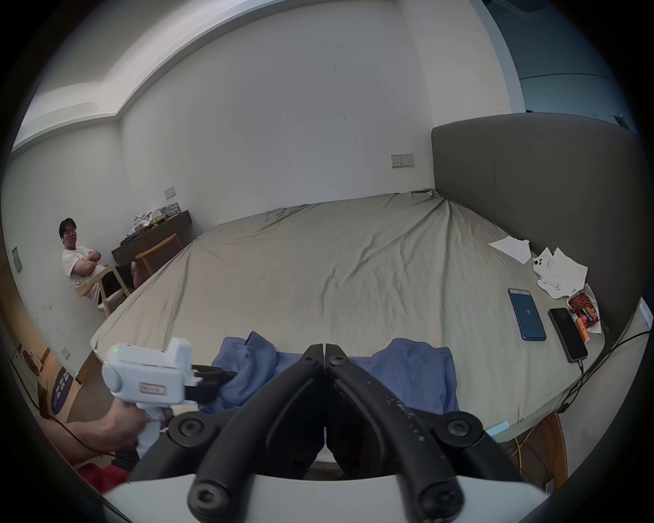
The depth of the surface at [390, 151] is 48 inches.
The surface at [296, 185] is at a depth of 56 inches.
The real-world distance between the surface at [390, 151] and the surface at [301, 269] is approximately 46 inches.
